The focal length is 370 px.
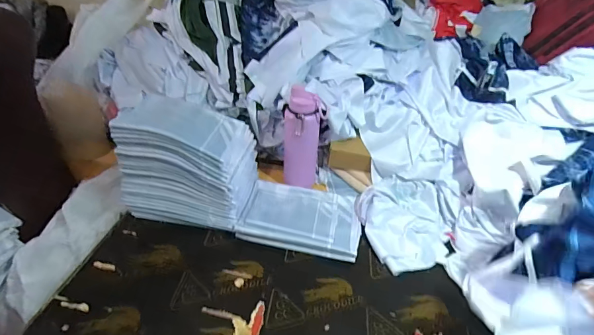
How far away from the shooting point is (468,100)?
0.962m

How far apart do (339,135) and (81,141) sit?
0.829m

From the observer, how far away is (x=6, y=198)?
1.086 meters

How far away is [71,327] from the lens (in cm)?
67.3

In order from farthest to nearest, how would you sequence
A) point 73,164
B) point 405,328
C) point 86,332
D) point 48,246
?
point 73,164, point 48,246, point 405,328, point 86,332

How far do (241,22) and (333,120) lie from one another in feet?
1.428

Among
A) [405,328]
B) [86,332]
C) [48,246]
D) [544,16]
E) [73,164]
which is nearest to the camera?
[86,332]

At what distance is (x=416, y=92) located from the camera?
100.4 cm

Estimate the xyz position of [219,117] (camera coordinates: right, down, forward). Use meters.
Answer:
(-0.203, -0.130, 0.962)

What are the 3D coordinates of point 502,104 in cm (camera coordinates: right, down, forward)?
(50.9, -15.7, 91.4)

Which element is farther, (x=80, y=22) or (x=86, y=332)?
(x=80, y=22)

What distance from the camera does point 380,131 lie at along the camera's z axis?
995 millimetres

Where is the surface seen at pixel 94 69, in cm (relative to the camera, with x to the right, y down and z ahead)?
(-61.9, -29.8, 112.6)

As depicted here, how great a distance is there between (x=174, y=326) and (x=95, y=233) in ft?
1.295

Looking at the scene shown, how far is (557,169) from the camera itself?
0.756m

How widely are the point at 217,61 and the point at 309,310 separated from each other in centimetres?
73.3

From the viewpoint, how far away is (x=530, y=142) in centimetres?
81.8

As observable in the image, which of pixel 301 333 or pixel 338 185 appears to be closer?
pixel 301 333

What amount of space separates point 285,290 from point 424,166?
1.571 feet

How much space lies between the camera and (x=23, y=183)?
1.135 meters

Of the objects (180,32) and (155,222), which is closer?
(155,222)

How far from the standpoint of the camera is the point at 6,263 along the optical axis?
2.785 ft

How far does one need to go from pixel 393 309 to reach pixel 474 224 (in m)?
0.303
